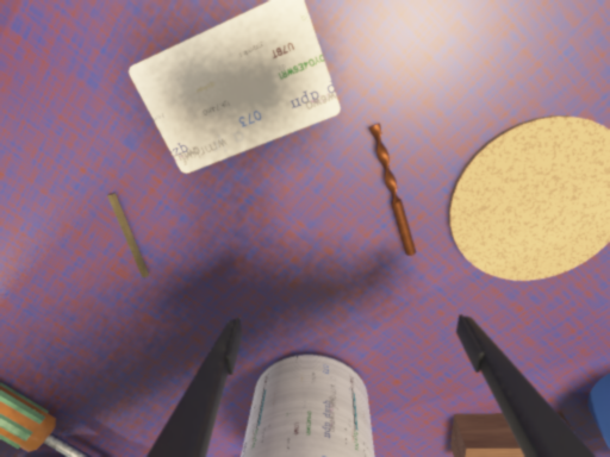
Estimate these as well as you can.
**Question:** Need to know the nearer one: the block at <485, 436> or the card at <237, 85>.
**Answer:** card

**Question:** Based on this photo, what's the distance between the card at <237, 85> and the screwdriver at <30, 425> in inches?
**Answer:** 10.5

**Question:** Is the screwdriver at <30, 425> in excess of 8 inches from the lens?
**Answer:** Yes.

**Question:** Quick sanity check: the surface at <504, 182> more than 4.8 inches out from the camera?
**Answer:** Yes.

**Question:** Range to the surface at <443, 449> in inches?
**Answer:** 10.7

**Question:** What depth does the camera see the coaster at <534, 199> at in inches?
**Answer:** 7.4

